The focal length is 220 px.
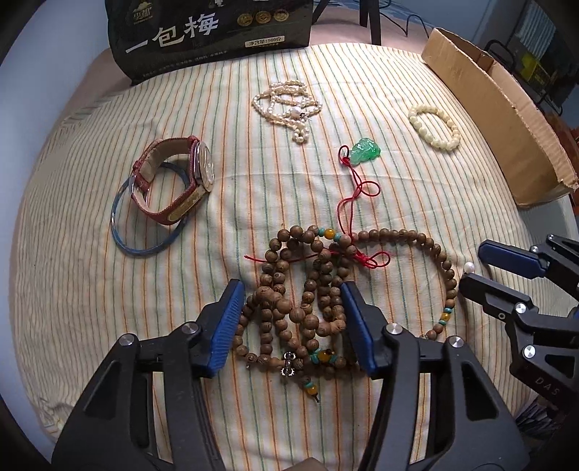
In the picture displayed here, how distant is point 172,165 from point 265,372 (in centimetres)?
14.7

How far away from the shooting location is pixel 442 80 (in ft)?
0.632

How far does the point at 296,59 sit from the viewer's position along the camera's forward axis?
0.192 meters

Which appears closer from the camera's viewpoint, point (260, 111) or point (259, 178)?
point (259, 178)

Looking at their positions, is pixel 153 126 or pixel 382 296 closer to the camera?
pixel 382 296

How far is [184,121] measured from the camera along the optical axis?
0.157m

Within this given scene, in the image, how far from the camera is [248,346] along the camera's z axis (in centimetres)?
10.6

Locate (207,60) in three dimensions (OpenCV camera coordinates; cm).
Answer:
(-9.5, -19.4, 19.0)

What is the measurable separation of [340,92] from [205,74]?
0.141 metres

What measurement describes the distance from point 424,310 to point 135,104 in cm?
31.1

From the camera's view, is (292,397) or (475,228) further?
(475,228)

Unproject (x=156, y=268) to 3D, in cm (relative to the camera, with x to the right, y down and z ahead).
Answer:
(-8.2, 2.4, 11.8)

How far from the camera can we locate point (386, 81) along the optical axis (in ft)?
0.602

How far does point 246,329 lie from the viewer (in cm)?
10.9

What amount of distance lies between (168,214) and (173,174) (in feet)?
0.140

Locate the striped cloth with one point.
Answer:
[89,290]

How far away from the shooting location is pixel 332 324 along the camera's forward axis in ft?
0.335

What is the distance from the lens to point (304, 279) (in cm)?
11.8
